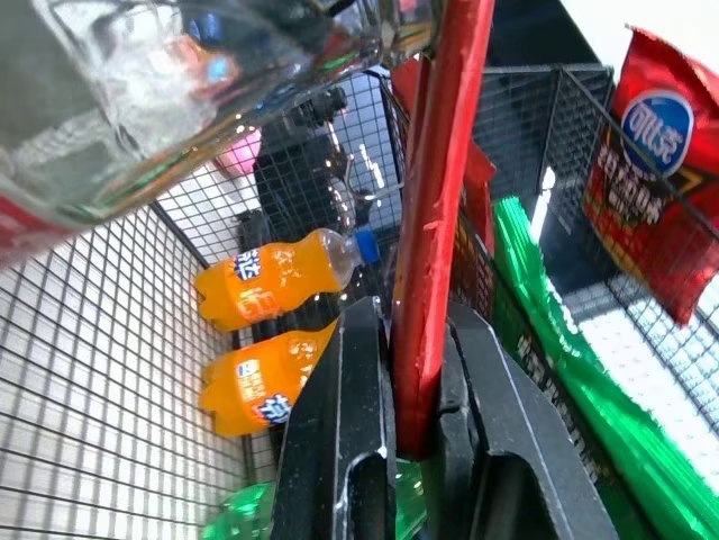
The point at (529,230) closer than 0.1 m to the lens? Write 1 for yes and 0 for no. 0
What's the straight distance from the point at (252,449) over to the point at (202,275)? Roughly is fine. Best guess: 0.15 m.
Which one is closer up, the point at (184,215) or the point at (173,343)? That's the point at (173,343).
